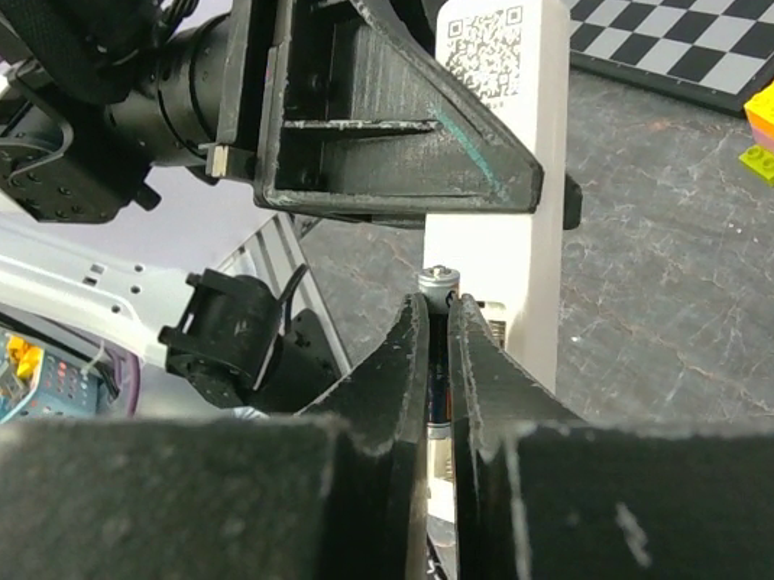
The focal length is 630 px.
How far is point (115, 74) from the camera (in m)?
0.242
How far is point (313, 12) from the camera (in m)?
0.192
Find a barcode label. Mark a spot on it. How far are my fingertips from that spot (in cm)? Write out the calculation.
Where the fingertips would meet: at (441, 305), depth ≈ 15.0 cm
Barcode label: at (483, 36), depth ≈ 17.3 cm
Forward = object depth - fingertip depth = 17.3 - 15.0 = 2.3 cm
Right of the fingertips ≈ 1.1 cm
Down from the fingertips ≈ -7.2 cm
Distance = √(forward² + right² + down²) = √(2.3² + 1.1² + (-7.2)²) = 7.6 cm
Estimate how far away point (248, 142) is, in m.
0.194
